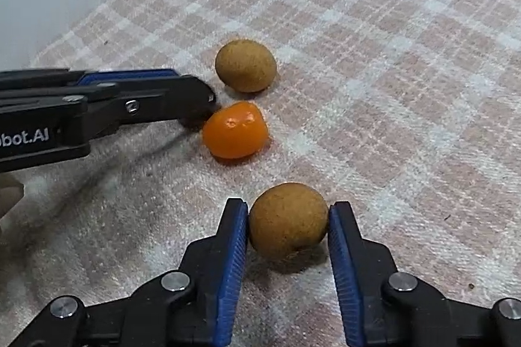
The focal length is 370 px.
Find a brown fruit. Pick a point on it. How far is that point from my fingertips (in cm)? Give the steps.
Where the fingertips would meet: at (286, 220), depth: about 12.9 cm
Brown fruit: at (289, 217), depth: about 11.0 cm
Ahead = object depth - fingertip depth = 11.0 - 12.9 = -1.9 cm
Right of the fingertips: about 0.0 cm
Down from the fingertips: about -0.6 cm
Straight-line distance = sqrt(ahead^2 + right^2 + down^2) = sqrt((-1.9)^2 + 0.0^2 + (-0.6)^2) = 2.0 cm
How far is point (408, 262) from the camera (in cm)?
11.9
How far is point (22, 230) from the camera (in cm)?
15.8
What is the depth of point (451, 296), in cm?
10.6
